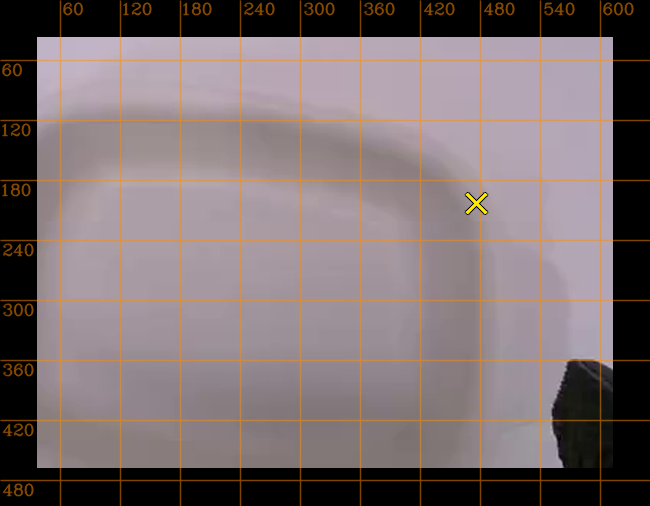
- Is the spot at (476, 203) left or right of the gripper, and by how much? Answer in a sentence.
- The side offset from the fingertips to the spot at (476, 203) works out to 7.4 centimeters right.
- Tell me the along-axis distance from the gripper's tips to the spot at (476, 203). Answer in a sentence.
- Counting only the direction the gripper points, the spot at (476, 203) is ahead of the jaw tips by 12.4 centimeters.
